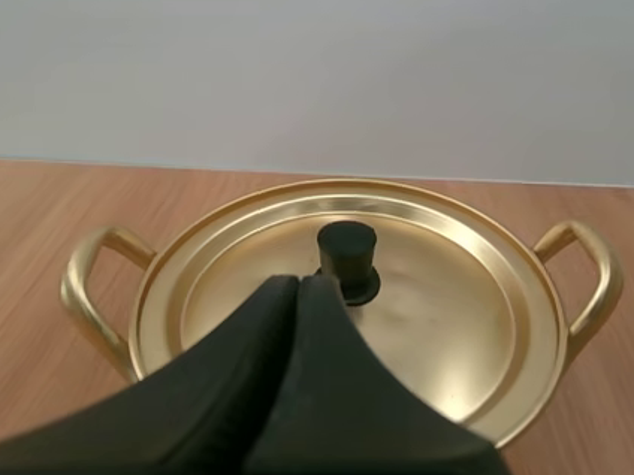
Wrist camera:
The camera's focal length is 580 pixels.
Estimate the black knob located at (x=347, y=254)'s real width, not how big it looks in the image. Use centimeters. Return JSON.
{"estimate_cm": 2.0}
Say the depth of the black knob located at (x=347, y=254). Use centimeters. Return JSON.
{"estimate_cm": 21.3}
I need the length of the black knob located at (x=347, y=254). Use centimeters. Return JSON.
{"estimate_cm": 3.2}
